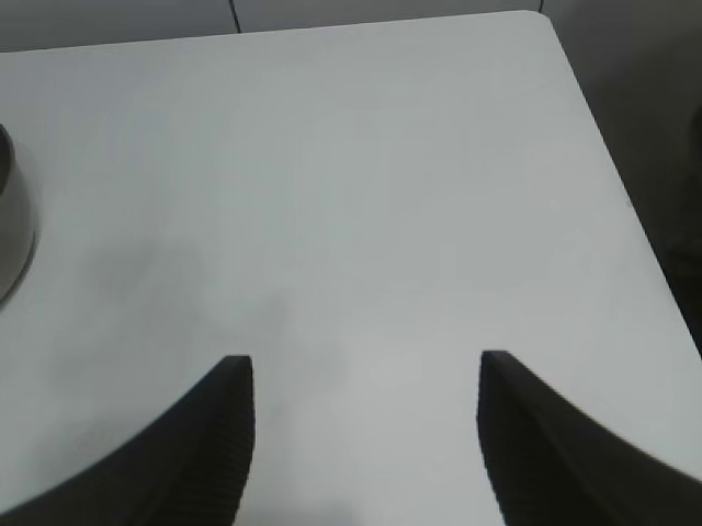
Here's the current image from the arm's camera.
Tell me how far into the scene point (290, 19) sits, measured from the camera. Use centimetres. 62
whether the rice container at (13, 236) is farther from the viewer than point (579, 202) no
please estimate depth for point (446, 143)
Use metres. 0.46
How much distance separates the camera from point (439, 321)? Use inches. 14
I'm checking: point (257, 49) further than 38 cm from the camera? yes
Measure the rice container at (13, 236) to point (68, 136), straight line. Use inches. 6
